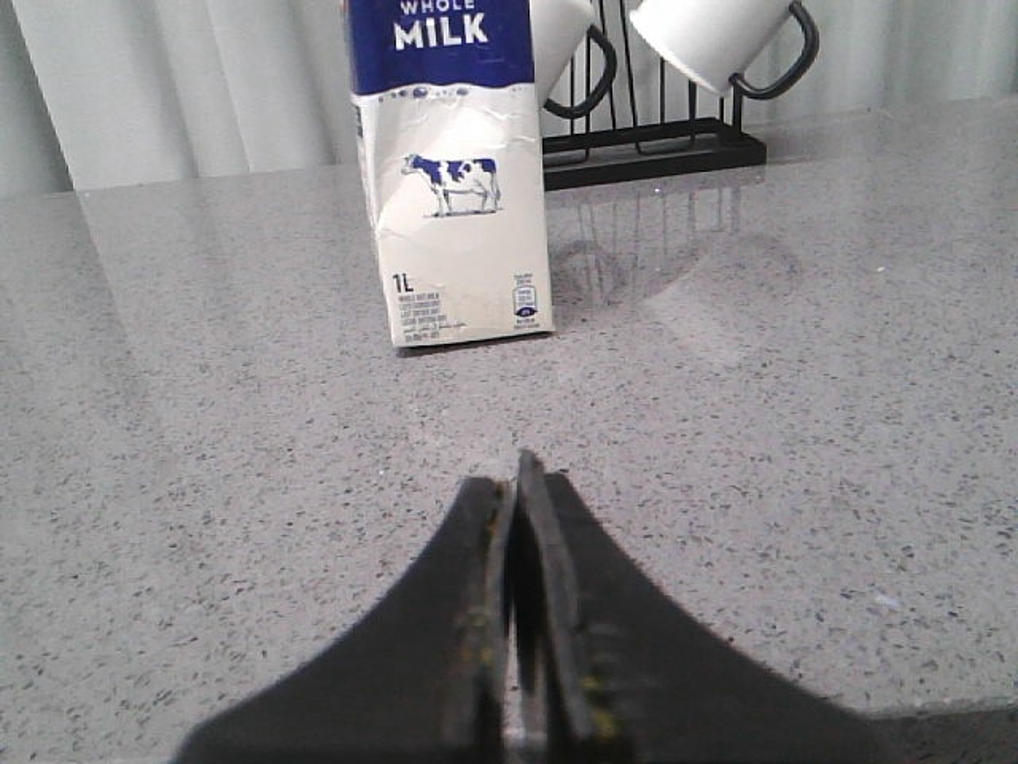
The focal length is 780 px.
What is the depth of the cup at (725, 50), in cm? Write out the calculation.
Actual size: about 10.6 cm
Opposite edges: (656, 50), (818, 50)
Size in the image = 818 - 656 = 162 px
Depth = focal length * actual size / size in the image = 780 * 10.6 / 162 = 51.0 cm
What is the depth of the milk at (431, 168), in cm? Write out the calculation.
Actual size: about 7.3 cm
Opposite edges: (362, 175), (541, 159)
Size in the image = sqrt((541 - 362)^2 + (175 - 159)^2) = 180 px
Depth = focal length * actual size / size in the image = 780 * 7.3 / 180 = 31.6 cm
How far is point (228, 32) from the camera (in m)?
0.696
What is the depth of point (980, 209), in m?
0.457
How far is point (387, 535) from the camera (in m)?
0.241
